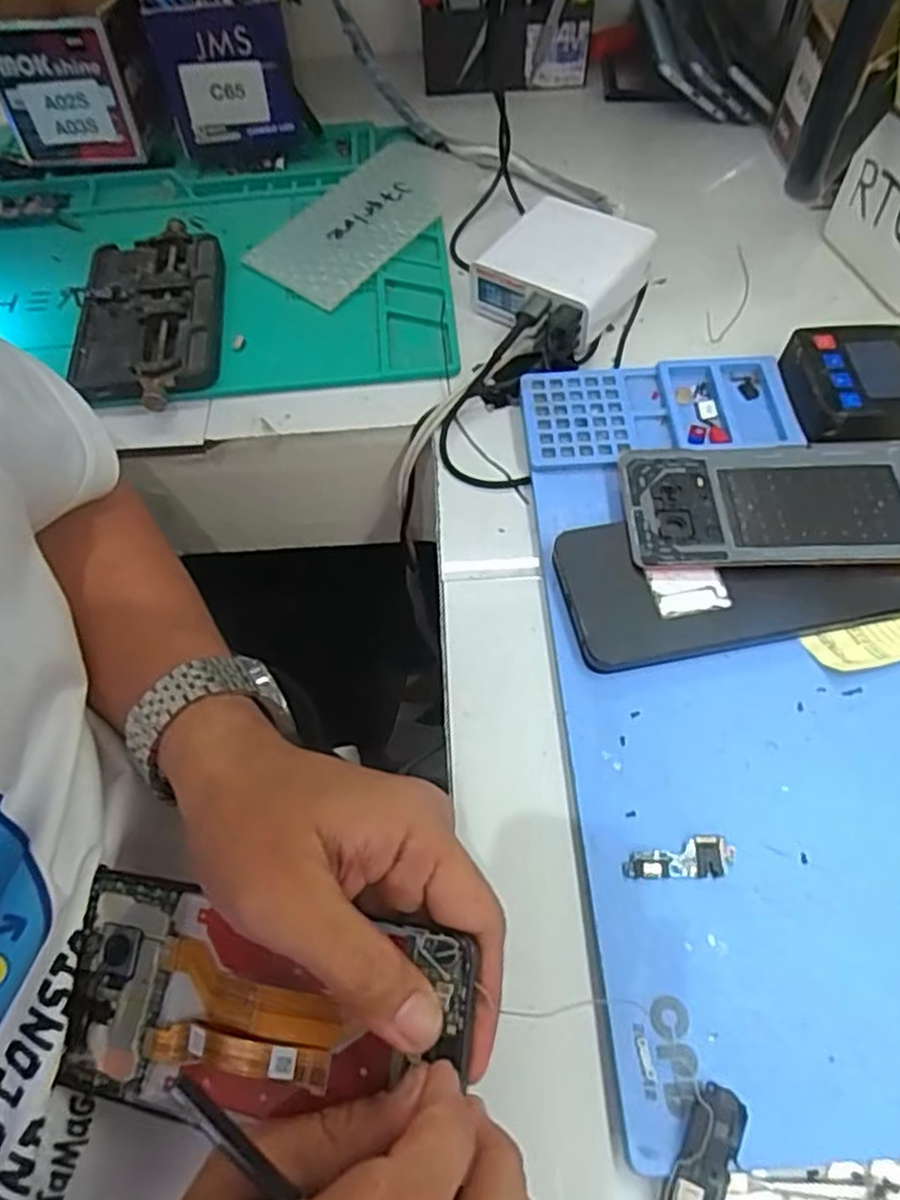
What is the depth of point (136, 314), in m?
0.485
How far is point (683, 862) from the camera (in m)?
0.302
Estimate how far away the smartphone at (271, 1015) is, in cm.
26.2
